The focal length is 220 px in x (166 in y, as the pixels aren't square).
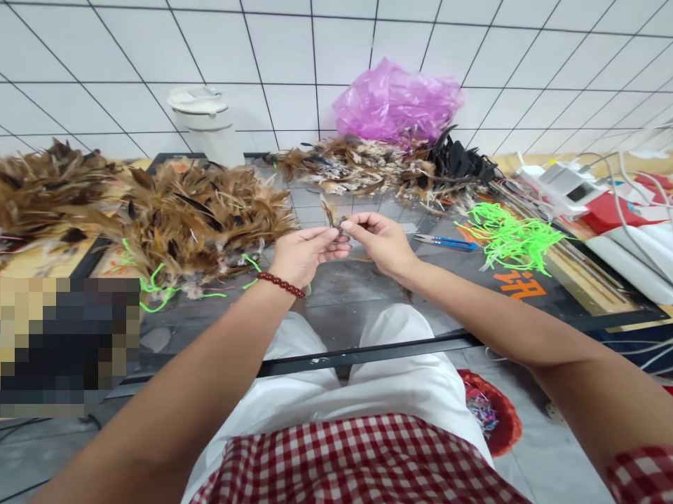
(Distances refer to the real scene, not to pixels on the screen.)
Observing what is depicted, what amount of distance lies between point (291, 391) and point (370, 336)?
0.825ft

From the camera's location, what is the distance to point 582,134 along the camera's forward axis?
0.577 m

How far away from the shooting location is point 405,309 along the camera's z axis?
57.9 cm

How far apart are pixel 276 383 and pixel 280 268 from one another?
0.359m

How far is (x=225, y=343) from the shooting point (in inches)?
8.25

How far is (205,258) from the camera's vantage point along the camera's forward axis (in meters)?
0.295

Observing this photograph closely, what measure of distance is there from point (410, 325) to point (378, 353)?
1.030 feet

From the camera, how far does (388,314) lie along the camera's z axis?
1.938ft

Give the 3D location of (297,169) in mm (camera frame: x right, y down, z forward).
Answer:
(-85, -242, 500)

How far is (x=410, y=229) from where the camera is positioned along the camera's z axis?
3.329ft

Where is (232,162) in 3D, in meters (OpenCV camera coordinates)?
(-0.214, -0.247, 0.477)

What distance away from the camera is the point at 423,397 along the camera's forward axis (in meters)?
0.359

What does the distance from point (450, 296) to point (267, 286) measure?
0.687 feet

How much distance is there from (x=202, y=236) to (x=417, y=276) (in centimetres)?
29.4

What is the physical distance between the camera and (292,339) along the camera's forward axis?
22.56 inches

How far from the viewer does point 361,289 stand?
3.683 ft

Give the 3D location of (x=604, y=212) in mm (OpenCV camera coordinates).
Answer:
(545, -108, 423)
